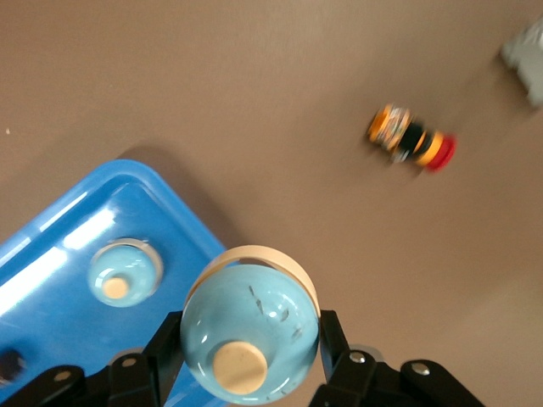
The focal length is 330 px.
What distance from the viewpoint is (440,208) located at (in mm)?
361

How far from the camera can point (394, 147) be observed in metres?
0.31

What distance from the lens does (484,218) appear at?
1.220 ft

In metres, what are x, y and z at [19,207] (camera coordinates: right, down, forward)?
(-0.234, 0.002, 0.300)

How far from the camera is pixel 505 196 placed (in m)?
0.37

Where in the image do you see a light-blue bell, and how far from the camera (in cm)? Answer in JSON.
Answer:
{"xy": [250, 326], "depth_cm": 11.5}

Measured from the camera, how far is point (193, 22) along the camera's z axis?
0.28 meters

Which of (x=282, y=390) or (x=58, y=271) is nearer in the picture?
(x=282, y=390)

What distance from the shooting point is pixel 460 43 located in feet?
1.05

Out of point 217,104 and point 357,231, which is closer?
point 217,104

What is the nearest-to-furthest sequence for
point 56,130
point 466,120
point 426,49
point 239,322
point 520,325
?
point 239,322 → point 56,130 → point 426,49 → point 466,120 → point 520,325

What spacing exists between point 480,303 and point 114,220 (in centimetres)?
43.1

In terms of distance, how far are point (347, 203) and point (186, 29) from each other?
0.734ft

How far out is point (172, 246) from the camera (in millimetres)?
327

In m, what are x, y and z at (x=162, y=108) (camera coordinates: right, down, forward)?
(-0.101, -0.087, 0.297)

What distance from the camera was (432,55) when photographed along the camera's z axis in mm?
318

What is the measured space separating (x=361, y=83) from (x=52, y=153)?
29.3 cm

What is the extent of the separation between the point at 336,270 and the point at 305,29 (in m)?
0.24

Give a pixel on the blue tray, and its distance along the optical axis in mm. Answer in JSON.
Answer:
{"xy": [51, 220], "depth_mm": 274}
